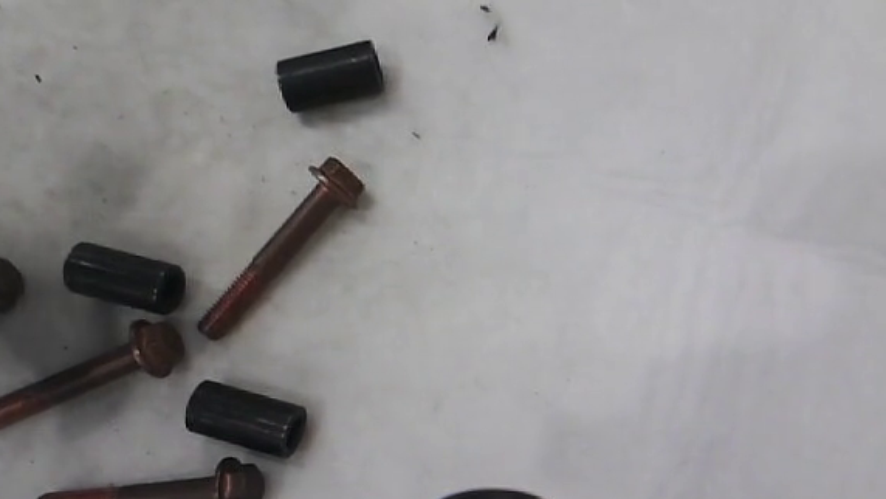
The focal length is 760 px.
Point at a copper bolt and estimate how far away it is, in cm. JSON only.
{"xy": [234, 488], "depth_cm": 24.0}
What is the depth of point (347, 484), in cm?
25.1
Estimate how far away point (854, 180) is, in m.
0.249
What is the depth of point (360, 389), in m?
0.255
